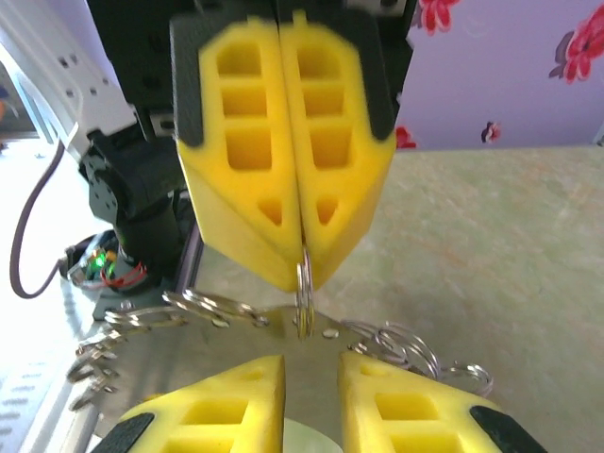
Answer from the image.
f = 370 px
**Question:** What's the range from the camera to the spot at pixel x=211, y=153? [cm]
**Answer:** 8.1

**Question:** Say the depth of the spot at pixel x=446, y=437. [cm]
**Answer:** 5.8

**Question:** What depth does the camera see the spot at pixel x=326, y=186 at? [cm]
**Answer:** 8.2

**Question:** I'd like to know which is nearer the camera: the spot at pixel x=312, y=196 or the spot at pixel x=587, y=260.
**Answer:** spot at pixel x=312, y=196

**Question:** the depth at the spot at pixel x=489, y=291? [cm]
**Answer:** 37.9

